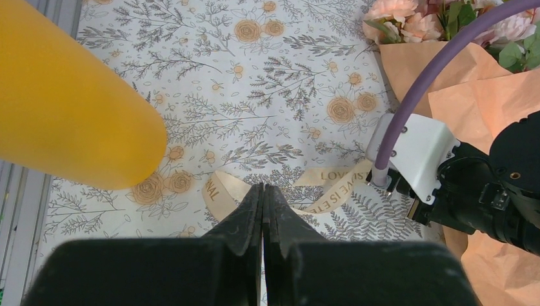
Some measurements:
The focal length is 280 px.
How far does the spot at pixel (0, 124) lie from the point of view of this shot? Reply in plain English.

16.3 cm or so.

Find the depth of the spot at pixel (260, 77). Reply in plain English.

It's 39.9 cm away.

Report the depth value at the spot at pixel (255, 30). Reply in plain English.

Estimated at 41.7 cm.

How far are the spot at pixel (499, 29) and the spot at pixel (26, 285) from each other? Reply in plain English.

Approximately 66.6 cm.

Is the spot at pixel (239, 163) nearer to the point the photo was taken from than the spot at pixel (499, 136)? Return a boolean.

False

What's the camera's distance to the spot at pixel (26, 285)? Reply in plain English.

32.5 cm, roughly.

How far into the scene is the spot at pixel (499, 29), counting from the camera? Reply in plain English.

Depth: 35.5 cm.

